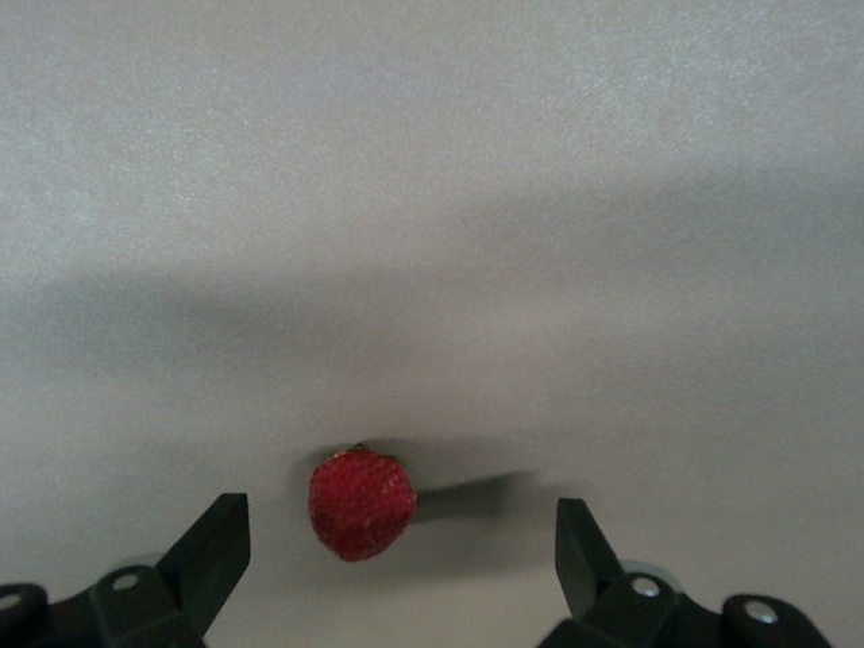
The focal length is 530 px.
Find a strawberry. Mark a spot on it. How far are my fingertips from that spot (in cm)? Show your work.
Where the fingertips would meet: pixel (403, 527), depth: about 16.4 cm
Strawberry: pixel (361, 496), depth: about 14.8 cm
Ahead = object depth - fingertip depth = 14.8 - 16.4 = -1.6 cm
Right of the fingertips: about -1.1 cm
Down from the fingertips: about -1.5 cm
Distance = sqrt(ahead^2 + right^2 + down^2) = sqrt((-1.6)^2 + (-1.1)^2 + (-1.5)^2) = 2.5 cm
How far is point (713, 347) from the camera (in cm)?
15.5
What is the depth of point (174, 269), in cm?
15.2
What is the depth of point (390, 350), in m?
0.157
